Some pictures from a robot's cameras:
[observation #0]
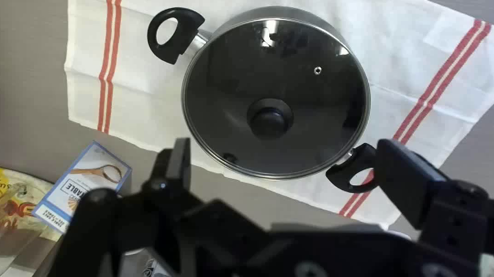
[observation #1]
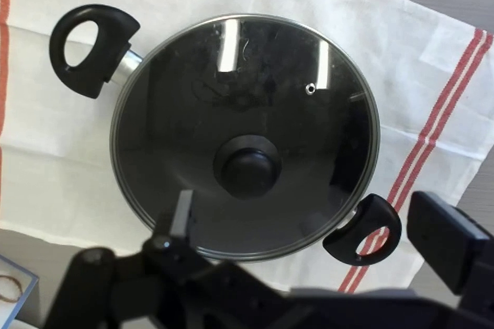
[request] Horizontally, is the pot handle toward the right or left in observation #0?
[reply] Left
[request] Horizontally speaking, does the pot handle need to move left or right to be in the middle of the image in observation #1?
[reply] Left
